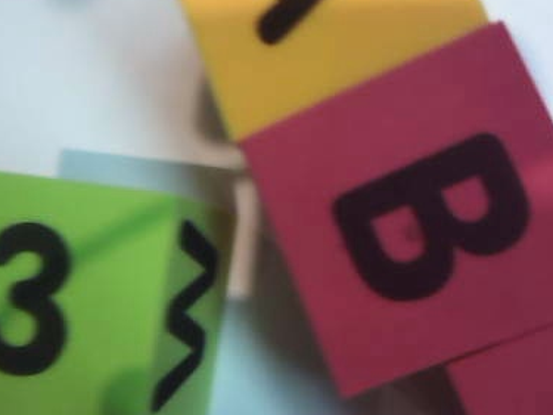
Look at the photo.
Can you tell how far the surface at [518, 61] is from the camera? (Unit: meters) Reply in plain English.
The surface at [518, 61] lies at roughly 0.119 m from the camera.

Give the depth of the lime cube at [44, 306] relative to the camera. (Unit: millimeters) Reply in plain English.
The lime cube at [44, 306] sits 129 mm from the camera.

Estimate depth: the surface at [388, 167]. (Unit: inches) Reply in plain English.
The surface at [388, 167] lies at roughly 4.7 in from the camera.

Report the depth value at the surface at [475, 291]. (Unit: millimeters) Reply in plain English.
The camera sees the surface at [475, 291] at a depth of 116 mm.

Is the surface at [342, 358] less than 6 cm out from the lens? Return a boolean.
false

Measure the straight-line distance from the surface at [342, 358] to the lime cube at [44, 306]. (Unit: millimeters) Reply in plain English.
Going straight from the surface at [342, 358] to the lime cube at [44, 306] covers 59 mm.

